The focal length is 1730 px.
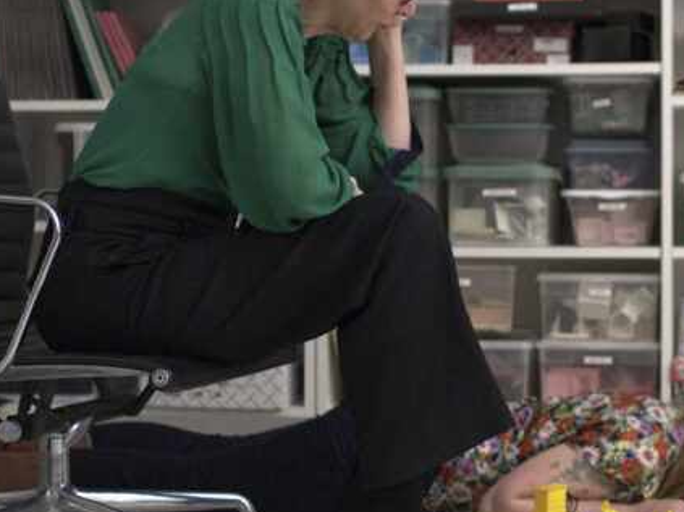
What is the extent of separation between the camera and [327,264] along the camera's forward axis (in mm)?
2499

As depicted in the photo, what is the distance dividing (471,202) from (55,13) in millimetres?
1119

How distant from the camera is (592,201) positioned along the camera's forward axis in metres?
4.08

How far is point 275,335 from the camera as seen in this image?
257 centimetres

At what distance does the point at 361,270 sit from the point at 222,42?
1.29 feet

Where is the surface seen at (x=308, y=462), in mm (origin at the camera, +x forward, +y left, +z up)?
(3308, 64, -394)

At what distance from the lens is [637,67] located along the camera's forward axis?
4000 mm

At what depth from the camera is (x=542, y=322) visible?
4164 mm

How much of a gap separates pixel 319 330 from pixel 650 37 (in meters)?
1.84

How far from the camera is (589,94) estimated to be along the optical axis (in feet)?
13.5

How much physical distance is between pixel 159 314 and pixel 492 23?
5.87 feet

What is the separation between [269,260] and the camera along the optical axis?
8.37 ft

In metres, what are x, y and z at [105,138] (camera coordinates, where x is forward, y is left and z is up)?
(2.69, 0.36, 0.18)

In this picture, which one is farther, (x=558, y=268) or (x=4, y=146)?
(x=558, y=268)

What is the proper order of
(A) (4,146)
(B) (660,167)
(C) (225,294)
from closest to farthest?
1. (C) (225,294)
2. (A) (4,146)
3. (B) (660,167)

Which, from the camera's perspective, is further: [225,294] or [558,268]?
[558,268]

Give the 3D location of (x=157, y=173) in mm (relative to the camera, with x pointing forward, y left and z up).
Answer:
(2650, 279, 125)

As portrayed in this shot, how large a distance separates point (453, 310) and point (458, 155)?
5.55 ft

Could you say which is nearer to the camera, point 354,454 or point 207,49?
point 207,49

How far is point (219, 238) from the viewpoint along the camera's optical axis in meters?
2.63

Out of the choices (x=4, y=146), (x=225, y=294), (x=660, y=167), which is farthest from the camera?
(x=660, y=167)

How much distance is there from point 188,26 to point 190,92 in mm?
108

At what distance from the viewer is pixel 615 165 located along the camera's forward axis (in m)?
4.11
